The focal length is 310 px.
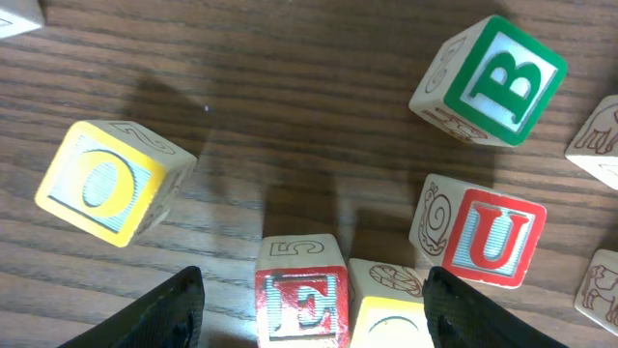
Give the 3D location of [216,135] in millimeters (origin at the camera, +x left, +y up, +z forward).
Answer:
(36, 15, 120)

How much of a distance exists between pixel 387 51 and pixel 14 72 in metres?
0.138

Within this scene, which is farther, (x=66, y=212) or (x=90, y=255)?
(x=90, y=255)

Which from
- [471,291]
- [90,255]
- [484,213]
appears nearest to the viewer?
[471,291]

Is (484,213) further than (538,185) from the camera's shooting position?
No

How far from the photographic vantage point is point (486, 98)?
0.093 meters

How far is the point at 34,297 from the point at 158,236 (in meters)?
0.057

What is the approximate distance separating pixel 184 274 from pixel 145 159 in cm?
3.5

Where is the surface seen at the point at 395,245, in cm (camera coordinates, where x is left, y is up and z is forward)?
(-3.5, -2.9, 13.1)

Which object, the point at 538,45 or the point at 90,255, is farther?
the point at 90,255

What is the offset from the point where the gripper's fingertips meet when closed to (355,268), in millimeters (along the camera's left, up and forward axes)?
(-18, -3, 27)

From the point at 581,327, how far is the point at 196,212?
0.179 metres

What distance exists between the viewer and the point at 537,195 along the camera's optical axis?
132mm

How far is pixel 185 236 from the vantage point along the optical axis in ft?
0.412

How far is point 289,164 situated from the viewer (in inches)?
4.87

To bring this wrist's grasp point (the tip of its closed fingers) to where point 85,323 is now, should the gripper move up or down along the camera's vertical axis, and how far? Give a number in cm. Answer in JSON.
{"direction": "down", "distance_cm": 2.8}

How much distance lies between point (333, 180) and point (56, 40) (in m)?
0.114

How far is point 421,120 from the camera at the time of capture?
124 millimetres

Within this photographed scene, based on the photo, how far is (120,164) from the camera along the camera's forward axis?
89 mm

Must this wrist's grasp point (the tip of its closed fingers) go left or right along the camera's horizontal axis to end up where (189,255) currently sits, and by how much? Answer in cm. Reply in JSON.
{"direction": "left", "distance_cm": 4.8}

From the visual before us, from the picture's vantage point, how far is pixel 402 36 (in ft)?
0.390

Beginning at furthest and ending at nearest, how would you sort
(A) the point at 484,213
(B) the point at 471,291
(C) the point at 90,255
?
(C) the point at 90,255 > (A) the point at 484,213 > (B) the point at 471,291

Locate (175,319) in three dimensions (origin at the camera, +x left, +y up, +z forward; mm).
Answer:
(35, -37, 80)

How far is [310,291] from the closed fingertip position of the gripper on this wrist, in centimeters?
0.5

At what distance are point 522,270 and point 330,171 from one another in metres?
0.074

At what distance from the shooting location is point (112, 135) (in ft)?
0.293

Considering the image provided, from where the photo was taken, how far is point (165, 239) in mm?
125
